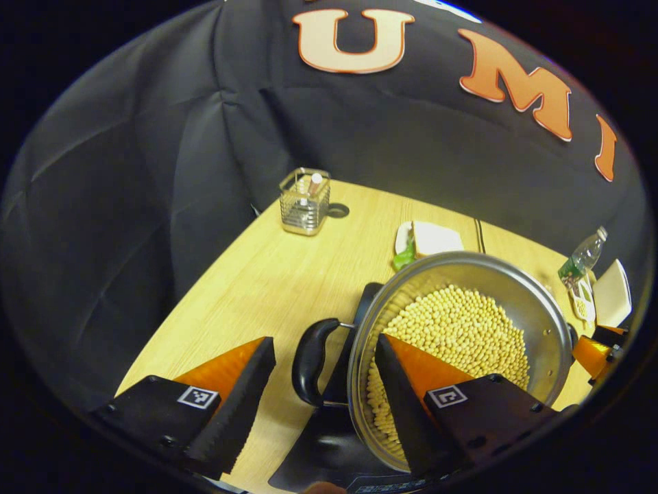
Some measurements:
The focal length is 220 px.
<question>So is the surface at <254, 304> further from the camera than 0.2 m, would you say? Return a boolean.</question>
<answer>true</answer>
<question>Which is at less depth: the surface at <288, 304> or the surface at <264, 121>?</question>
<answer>the surface at <288, 304></answer>
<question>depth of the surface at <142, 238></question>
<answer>0.407 m</answer>
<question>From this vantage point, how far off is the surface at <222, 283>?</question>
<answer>0.341 m</answer>
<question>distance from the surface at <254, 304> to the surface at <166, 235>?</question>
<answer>0.389 m</answer>
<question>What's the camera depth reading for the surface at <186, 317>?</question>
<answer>0.287 m</answer>
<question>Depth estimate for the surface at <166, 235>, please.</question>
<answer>0.477 m</answer>
